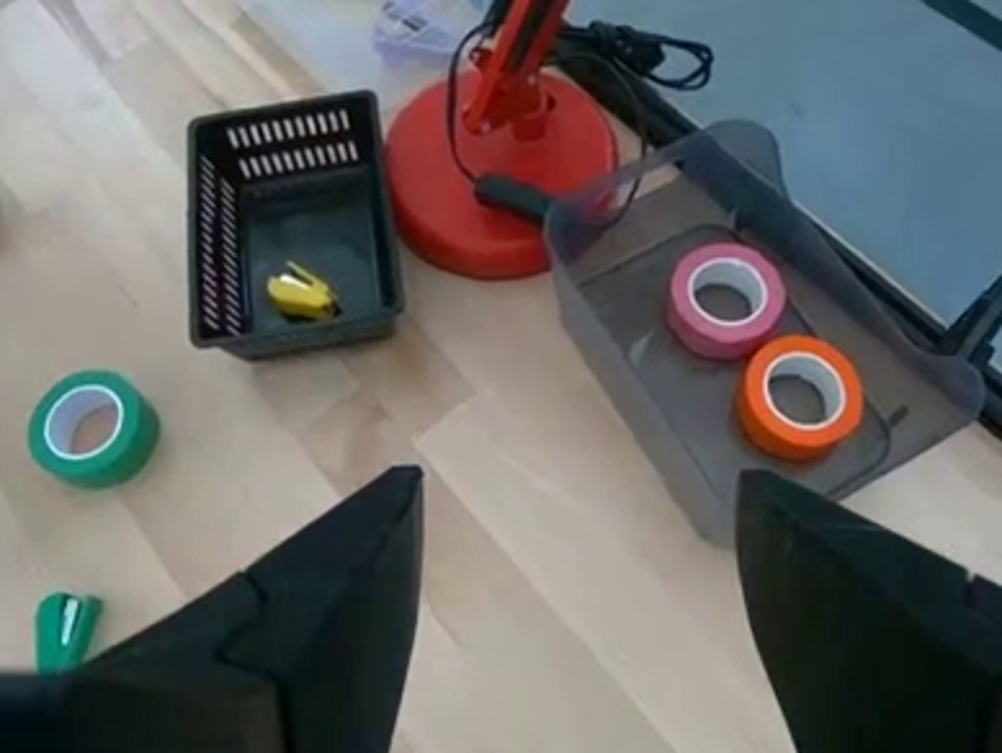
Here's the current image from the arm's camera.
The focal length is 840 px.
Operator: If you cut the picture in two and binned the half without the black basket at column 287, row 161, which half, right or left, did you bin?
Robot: right
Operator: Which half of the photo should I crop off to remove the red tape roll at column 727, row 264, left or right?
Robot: right
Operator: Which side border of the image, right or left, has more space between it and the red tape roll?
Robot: left
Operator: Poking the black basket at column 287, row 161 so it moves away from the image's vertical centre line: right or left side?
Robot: right
